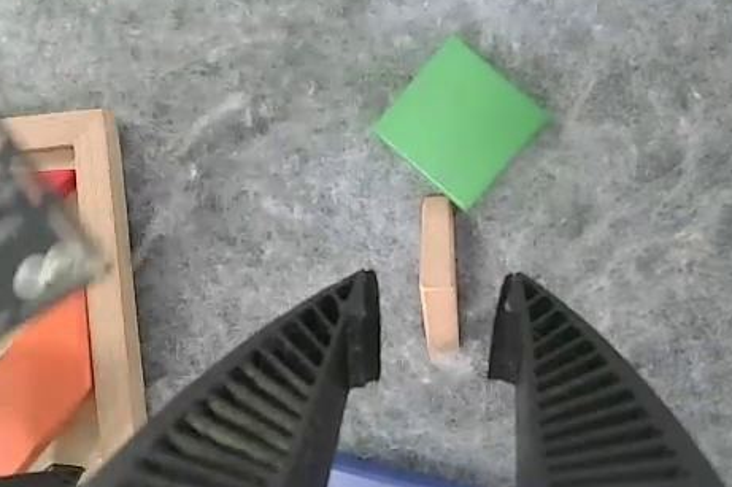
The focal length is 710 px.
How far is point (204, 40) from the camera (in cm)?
21.3
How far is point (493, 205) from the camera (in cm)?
20.6
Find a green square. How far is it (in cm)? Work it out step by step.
Location: (459, 122)
Edges: (413, 81), (507, 163)
Size in pixels = √((507 - 413)² + (163 - 81)²) = 125 px
Actual size ≈ 3.5 cm
Depth = focal length × actual size / size in pixels = 710 × 3.5 / 125 = 19.9 cm
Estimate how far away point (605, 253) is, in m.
0.203
